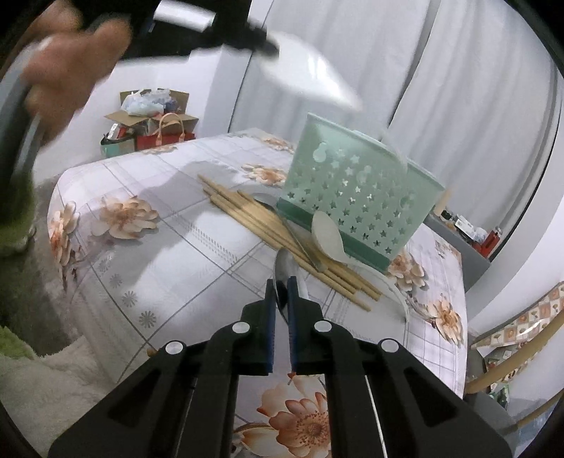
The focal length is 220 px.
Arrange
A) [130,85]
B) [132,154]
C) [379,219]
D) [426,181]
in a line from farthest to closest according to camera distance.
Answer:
[130,85], [132,154], [379,219], [426,181]

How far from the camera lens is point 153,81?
1.089 meters

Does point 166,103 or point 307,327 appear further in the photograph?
point 166,103

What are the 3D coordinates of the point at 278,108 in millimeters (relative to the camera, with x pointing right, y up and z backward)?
(-7, 783, -1207)

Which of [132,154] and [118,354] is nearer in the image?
[118,354]

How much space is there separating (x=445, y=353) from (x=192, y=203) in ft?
1.242

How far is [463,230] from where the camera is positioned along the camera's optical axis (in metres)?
0.898

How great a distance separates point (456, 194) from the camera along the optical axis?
3.201ft

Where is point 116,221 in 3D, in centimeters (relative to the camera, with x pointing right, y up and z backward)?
(-18.0, 1.3, -18.9)

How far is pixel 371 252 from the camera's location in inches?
10.30

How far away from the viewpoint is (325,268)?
234mm

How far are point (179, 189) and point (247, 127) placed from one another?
1.266 m

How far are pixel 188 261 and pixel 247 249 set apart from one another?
6.5 cm

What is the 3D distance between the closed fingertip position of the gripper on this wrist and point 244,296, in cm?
6.4

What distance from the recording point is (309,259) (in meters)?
0.239

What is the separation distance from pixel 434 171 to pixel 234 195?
1.201m

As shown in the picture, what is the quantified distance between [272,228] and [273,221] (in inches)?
0.61

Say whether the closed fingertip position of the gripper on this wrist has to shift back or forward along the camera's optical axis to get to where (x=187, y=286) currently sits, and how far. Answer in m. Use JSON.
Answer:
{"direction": "forward", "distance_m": 0.039}

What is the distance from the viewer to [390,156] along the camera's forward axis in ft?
0.673

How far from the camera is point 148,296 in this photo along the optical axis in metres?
0.147

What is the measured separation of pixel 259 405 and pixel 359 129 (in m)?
1.255

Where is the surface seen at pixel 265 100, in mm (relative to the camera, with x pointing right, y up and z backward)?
(-88, 853, -1208)

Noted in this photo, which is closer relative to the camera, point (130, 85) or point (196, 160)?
point (196, 160)

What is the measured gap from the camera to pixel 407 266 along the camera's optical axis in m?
0.302

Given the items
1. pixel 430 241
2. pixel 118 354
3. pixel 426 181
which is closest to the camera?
pixel 118 354

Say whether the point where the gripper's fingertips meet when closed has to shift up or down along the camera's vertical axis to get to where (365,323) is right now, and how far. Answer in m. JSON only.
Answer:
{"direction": "down", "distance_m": 0.056}

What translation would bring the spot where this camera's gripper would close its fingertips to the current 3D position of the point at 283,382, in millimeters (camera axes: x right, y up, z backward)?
(1, -71, 0)
